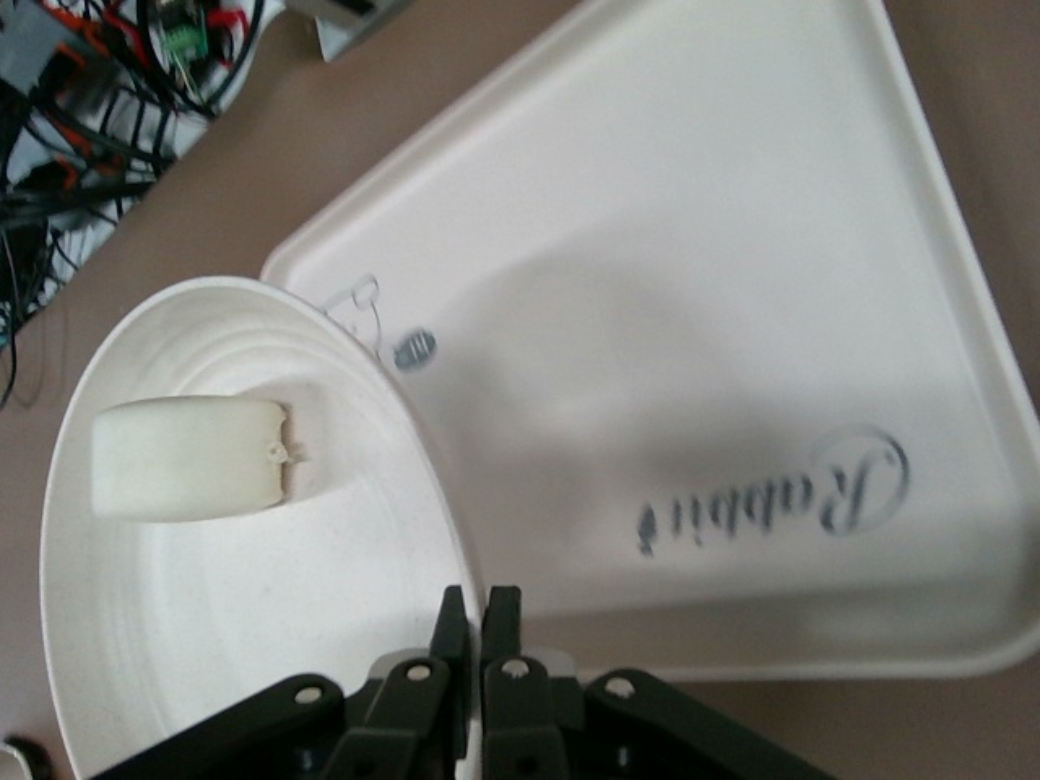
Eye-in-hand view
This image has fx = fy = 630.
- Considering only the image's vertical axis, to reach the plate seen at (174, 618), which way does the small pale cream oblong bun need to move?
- Down.
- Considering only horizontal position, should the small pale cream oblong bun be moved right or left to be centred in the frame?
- Right.
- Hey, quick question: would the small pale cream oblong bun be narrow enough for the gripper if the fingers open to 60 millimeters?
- Yep.
